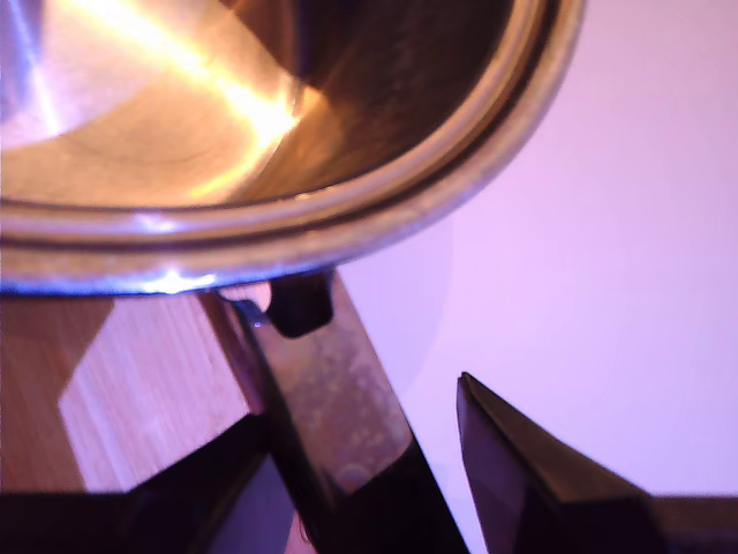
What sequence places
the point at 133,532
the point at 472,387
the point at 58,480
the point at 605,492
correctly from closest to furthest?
the point at 133,532 → the point at 605,492 → the point at 472,387 → the point at 58,480

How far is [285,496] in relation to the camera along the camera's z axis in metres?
0.106

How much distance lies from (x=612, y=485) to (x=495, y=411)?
0.029m

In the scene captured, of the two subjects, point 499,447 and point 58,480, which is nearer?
point 499,447

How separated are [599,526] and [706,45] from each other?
34.6cm

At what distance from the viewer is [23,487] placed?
179mm

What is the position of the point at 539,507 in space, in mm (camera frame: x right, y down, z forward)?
(26, 36, 83)

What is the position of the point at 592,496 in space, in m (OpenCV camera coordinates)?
(0.032, 0.032, 0.077)

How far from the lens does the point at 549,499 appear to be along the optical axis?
0.259 feet

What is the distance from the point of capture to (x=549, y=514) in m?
0.079

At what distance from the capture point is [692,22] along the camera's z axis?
31.3 centimetres

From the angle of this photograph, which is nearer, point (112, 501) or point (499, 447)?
point (112, 501)

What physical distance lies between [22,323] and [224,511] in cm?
15.6

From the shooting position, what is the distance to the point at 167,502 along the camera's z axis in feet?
0.209

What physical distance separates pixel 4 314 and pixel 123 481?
0.080 metres

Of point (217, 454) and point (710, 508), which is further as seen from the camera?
point (217, 454)

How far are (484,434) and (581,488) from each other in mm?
28

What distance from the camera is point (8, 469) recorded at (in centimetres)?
17.6

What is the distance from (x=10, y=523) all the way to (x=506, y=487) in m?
0.076

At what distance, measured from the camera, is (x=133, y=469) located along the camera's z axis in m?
0.217

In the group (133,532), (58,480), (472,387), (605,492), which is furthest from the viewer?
(58,480)

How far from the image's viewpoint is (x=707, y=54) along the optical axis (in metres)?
0.314

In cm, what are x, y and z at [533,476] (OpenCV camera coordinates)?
(2.5, 3.2, 8.5)
